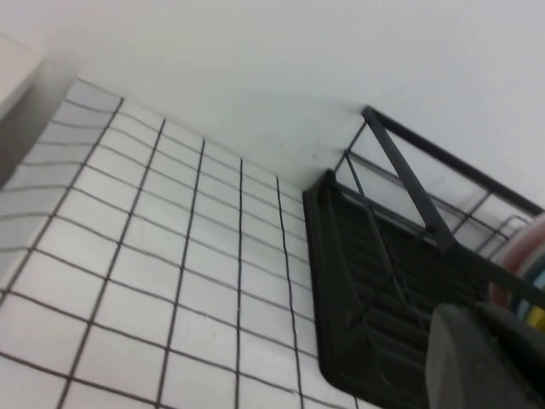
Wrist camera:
Give an estimate of the distance between point (239, 392) and point (336, 321). [cm]
11.7 centimeters
Which has the larger depth value, point (340, 127) or point (336, 321)?
Point (340, 127)
quick q: point (239, 392) farther from cam than point (257, 320)?
No
Do you think point (66, 373) or point (309, 187) is closer to the camera?
Point (66, 373)
